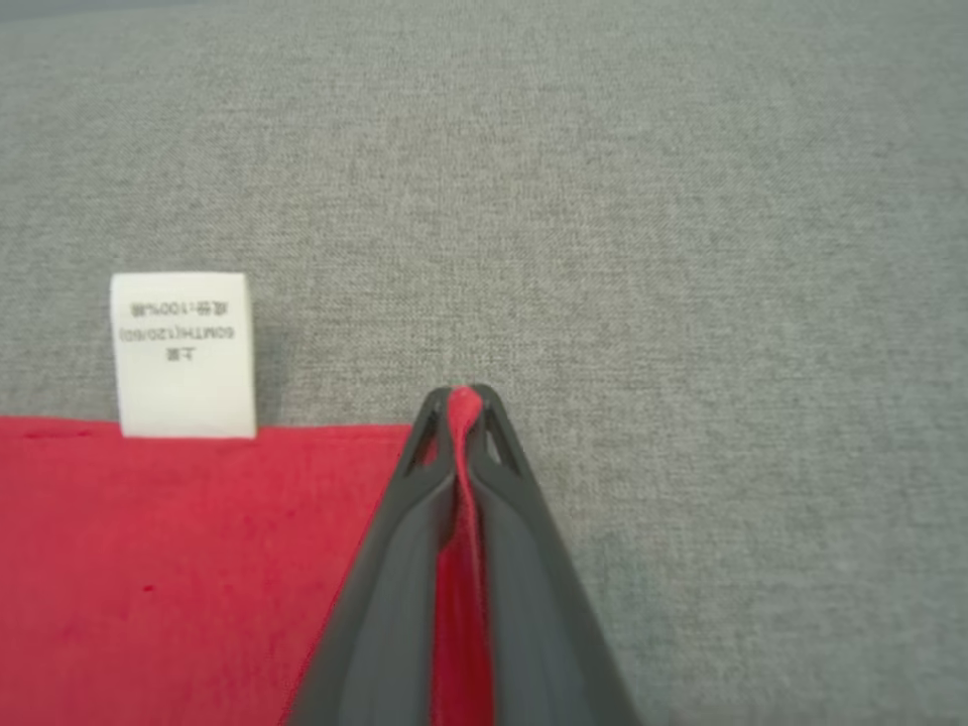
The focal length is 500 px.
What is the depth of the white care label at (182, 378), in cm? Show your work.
True size ≈ 3.3 cm
Edge pixels: (180, 272), (184, 437)
Apparent size = √((184 - 180)² + (437 - 272)²) = 165 px
Distance from the camera = focal length × true size / apparent size = 500 × 3.3 / 165 = 10.0 cm
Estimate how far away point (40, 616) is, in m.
0.088
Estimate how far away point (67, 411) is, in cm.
10.7
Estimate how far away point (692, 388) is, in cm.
10.6
